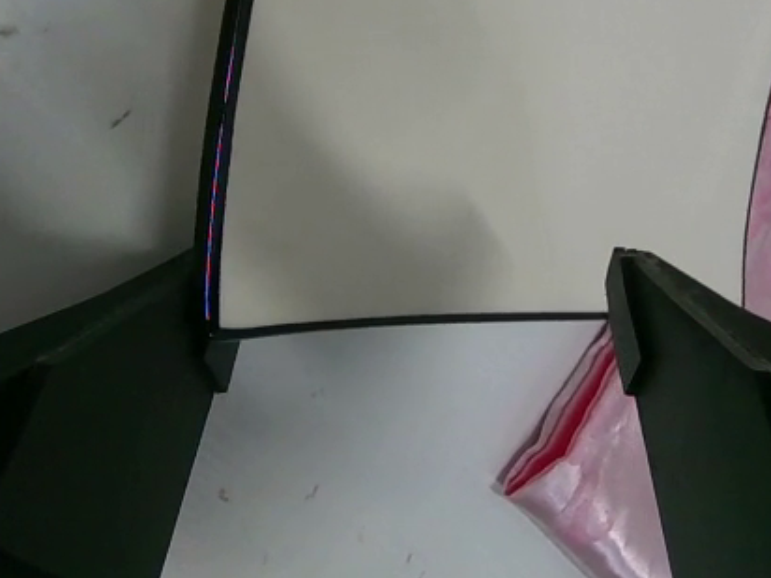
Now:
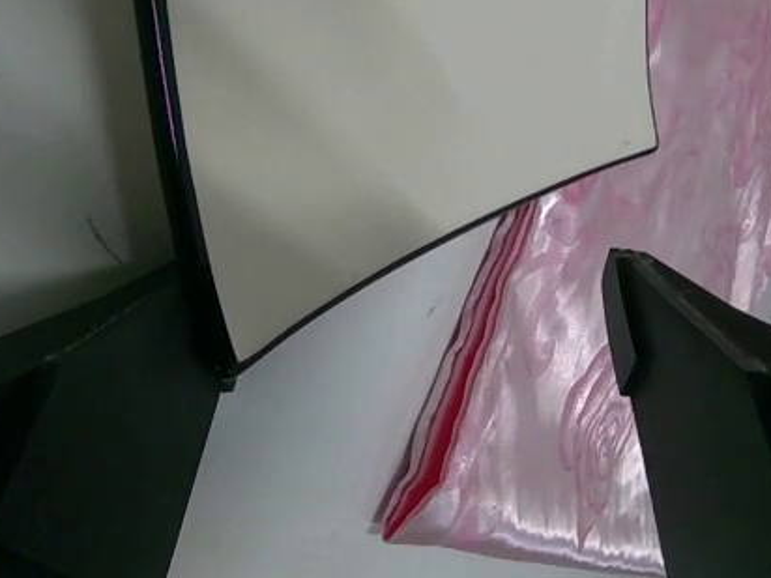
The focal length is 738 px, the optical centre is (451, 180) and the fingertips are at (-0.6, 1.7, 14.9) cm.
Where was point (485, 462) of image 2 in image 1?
[607, 462]
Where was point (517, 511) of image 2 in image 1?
[625, 536]
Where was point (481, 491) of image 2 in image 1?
[599, 489]
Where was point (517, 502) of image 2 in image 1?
[627, 525]
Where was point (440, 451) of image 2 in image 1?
[570, 429]
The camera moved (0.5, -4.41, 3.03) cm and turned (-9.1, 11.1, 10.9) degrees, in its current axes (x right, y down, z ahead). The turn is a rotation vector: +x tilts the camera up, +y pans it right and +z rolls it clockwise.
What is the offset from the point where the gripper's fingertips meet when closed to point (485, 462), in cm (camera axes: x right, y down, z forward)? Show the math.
In image 1: (607, 462)
Lens distortion: small
Corrected for the turn = (607, 462) rotated by (9.1, -11.1, -10.9) degrees = (495, 311)
Disparity in y = 311 - 462 = -151 px
Pixels from centre = 311 - 180 = 131 px
Depth = (focal length * move down - pixels from centre * move ahead) / disparity = (738 * (-4.41) - 131 * 3.03) / (-151) = (-3254.58 - 396.93) / (-151) = -3651.51 / (-151) = 24.2 cm
Right of the camera = (x - centre x) * depth / focal length = (485 - 451) * 24.2 / 738 = 1.1 cm
Down from the camera = (y - centre y) * depth / focal length = (462 - 180) * 24.2 / 738 = 9.2 cm
From the fingertips = (right, down, depth) - fingertips = (1.1, 9.2, 24.2) - (-0.6, 1.7, 14.9) = (1.7, 7.5, 9.3) cm
Between the fingers? no
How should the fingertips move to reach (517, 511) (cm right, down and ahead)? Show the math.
In image 1: (625, 536)
Lens distortion: small
Corrected for the turn = (625, 536) rotated by (9.1, -11.1, -10.9) degrees = (521, 370)
Disparity in y = 370 - 511 = -141 px
Pixels from centre = 370 - 180 = 190 px
Depth = (focal length * move down - pixels from centre * move ahead) / disparity = (738 * (-4.41) - 190 * 3.03) / (-141) = (-3254.58 - 575.7) / (-141) = -3830.28 / (-141) = 27.2 cm
Right of the camera = (x - centre x) * depth / focal length = (517 - 451) * 27.2 / 738 = 2.4 cm
Down from the camera = (y - centre y) * depth / focal length = (511 - 180) * 27.2 / 738 = 12.2 cm
From the fingertips = (right, down, depth) - fingertips = (2.4, 12.2, 27.2) - (-0.6, 1.7, 14.9) = (3.0, 10.5, 12.3) cm
Between the fingers? no
